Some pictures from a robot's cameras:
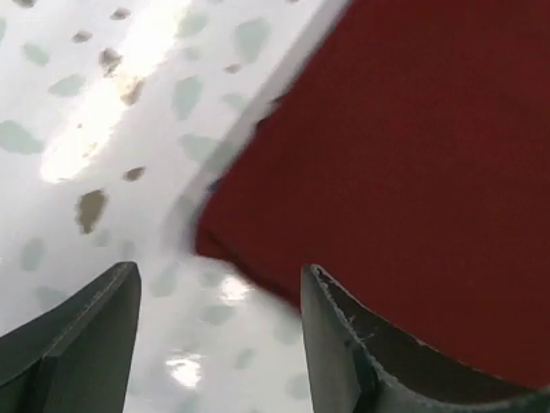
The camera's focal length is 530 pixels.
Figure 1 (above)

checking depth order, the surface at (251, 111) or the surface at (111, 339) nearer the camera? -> The surface at (111, 339).
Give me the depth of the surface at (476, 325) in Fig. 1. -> 27 centimetres.
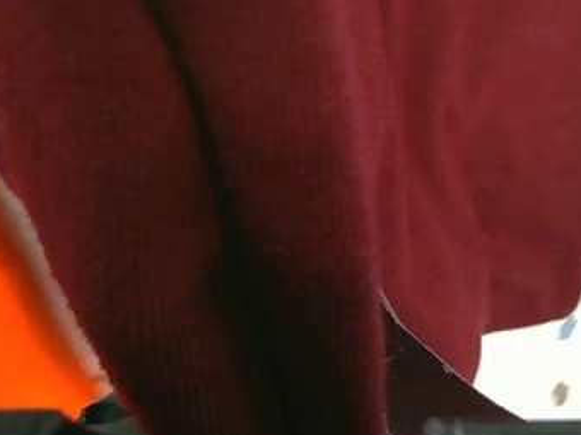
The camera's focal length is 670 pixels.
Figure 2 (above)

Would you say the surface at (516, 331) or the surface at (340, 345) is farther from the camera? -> The surface at (516, 331).
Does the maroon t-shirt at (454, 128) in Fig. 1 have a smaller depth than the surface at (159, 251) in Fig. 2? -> Nope.
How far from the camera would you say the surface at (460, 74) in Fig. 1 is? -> 27 centimetres.
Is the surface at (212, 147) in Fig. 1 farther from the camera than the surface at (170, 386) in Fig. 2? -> Yep.
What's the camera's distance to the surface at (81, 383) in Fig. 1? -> 9 centimetres.
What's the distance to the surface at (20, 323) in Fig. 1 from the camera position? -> 21 centimetres.
